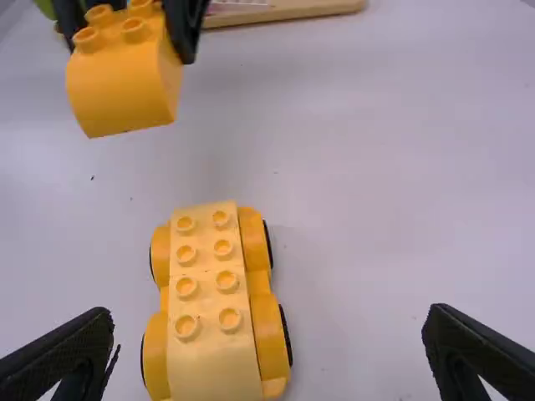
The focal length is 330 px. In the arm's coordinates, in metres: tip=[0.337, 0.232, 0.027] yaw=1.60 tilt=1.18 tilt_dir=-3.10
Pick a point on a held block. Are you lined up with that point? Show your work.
Held block: pixel (126, 75)
Spot straight below the gripper: (275, 366)
Error right in the picture ≈ -0.043 m
Error up in the picture ≈ 0.061 m
Picture right, in the arm's axes = (cos(yaw), sin(yaw)) = (cos(1.60), sin(1.60)) = (-0.029, 1.000)
Picture up, in the arm's axes = (-sin(yaw), cos(yaw)) = (-1.000, -0.029)
Move = error right × picture right + error up × picture up = -0.043 × (-0.029, 1.000) + 0.061 × (-1.000, -0.029) = (-0.060, -0.045) m
New position = tip + move = (0.337, 0.232) + (-0.060, -0.045) = (0.277, 0.187) m
Distance to move = √((-0.060)² + (-0.045)²) = 0.075 m
Lined up (within 0.02 m)? 0.075 ≥ 0.02, so no
